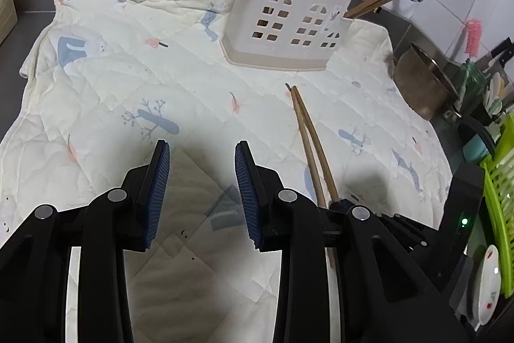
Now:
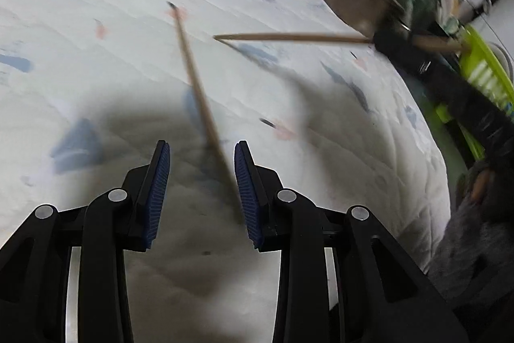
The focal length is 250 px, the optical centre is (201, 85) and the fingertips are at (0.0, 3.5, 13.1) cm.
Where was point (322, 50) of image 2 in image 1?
[392, 136]
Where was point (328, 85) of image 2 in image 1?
[395, 167]
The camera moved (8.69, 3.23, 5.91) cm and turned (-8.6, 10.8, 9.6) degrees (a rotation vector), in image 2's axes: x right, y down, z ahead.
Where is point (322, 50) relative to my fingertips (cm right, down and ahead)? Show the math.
Match in image 1: (392, 136)
Lens distortion: too large to triangulate
Depth ≈ 31.3 cm
Right of the camera ≈ 16.5 cm
Down from the camera ≈ -4.7 cm
Offset = (right, down, depth) - fingertips = (16.5, -4.7, 31.3) - (0.0, 3.5, 13.1) = (16.5, -8.2, 18.2) cm
Is that point where the fingertips would close? no
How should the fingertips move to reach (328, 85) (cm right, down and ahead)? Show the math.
Match in image 1: (395, 167)
Lens distortion: too large to triangulate
Depth ≈ 26.5 cm
Right of the camera ≈ 14.8 cm
Down from the camera ≈ 0.0 cm
Offset = (right, down, depth) - fingertips = (14.8, 0.0, 26.5) - (0.0, 3.5, 13.1) = (14.8, -3.5, 13.4) cm
Is that point where the fingertips would close? no
